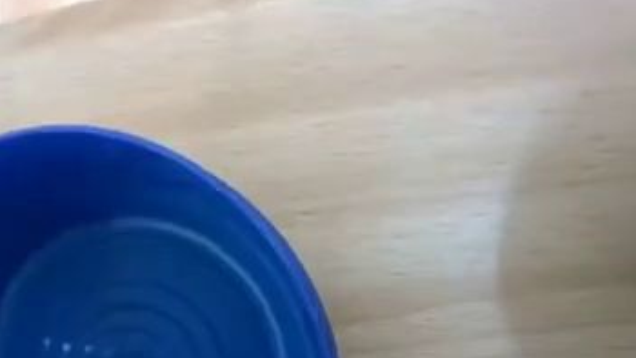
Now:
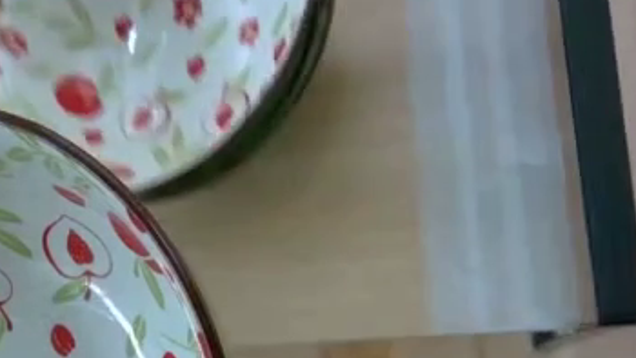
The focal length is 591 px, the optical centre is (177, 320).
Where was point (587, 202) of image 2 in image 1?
out of view
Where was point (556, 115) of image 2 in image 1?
out of view
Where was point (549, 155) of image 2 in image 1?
out of view
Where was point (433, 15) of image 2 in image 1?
out of view
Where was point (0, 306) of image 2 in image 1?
out of view
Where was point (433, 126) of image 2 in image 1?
out of view
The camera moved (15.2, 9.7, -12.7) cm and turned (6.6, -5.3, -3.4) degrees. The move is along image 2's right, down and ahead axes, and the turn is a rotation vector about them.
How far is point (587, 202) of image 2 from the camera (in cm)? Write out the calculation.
Match in image 1: out of view, so can't triangulate
Depth ≈ 18.3 cm
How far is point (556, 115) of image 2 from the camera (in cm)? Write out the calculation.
Match in image 1: out of view, so can't triangulate
Depth ≈ 19.1 cm
